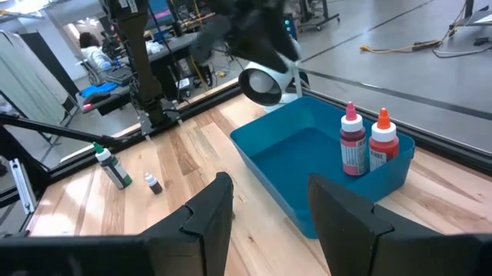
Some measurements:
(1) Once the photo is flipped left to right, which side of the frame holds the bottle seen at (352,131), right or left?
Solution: Left
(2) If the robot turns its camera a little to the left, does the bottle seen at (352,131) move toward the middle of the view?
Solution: No
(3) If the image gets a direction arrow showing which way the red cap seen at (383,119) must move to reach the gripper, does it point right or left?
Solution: Left
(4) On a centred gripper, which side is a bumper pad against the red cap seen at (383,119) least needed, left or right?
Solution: Left
